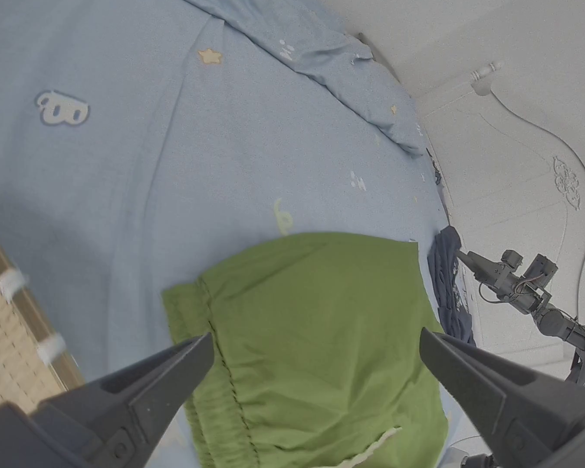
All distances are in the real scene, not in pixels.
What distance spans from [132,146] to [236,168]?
0.100 m

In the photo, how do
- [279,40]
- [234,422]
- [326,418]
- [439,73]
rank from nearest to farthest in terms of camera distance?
[234,422], [326,418], [279,40], [439,73]

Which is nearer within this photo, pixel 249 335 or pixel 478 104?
pixel 249 335

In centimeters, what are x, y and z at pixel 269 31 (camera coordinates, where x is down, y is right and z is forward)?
(-35.3, -5.0, 30.9)

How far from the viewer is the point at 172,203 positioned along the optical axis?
17.4 centimetres

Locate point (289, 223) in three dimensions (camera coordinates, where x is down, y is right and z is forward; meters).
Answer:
(-0.012, -0.003, 0.253)

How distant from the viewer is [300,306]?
0.687 ft

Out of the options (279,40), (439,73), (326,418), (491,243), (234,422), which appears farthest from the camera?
(439,73)

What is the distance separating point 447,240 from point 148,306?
0.738 metres

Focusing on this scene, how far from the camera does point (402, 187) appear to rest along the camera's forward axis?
54.9 cm

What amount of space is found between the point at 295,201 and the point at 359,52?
52.3cm

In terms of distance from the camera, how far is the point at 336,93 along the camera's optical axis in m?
0.433

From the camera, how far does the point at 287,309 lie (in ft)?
0.657

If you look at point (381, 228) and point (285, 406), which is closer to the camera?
point (285, 406)

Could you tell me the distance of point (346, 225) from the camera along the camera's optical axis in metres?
0.325

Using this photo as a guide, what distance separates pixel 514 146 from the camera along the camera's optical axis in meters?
0.646

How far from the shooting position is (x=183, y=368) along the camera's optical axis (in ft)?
0.228

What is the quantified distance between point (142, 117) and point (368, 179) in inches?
14.92

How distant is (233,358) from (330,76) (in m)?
0.502

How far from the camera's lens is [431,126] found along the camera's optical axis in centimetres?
97.4

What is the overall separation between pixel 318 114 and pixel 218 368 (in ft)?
1.286

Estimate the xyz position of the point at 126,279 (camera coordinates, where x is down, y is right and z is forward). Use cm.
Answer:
(3.2, -11.6, 13.8)

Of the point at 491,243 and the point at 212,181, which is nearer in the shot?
the point at 212,181
